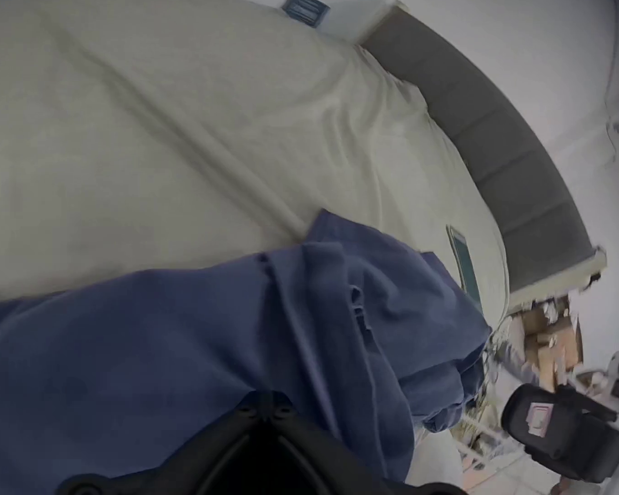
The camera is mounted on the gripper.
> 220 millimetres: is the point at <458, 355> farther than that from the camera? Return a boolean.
false
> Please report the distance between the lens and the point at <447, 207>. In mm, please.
472 millimetres
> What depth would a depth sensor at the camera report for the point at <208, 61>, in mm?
239 millimetres
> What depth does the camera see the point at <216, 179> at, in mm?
173 millimetres
